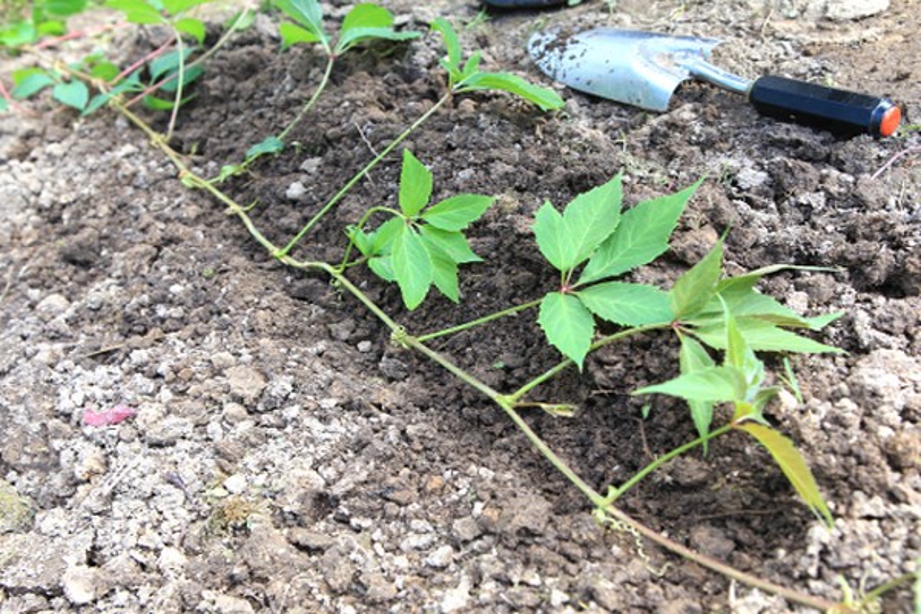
Q1. What's the camera's distance to the sprout with leaves at column 421, row 237? Use a full sentence.
A1. The distance from the camera to the sprout with leaves at column 421, row 237 is 93.6 cm.

Q2. Would the green leaf at column 762, row 338 be farther from the viewpoint than the black trowel handle at column 825, row 106? Return a boolean.
A2. false

Q3. Depth reading at the vine stem at column 361, row 175? Use a full sentence.
A3. Relative to the camera, the vine stem at column 361, row 175 sits at a depth of 102.4 cm.

Q4. Looking at this photo, what's the depth of the leaf cluster at column 602, row 263? Use a full sentence.
A4. The range from the camera to the leaf cluster at column 602, row 263 is 89.6 cm.

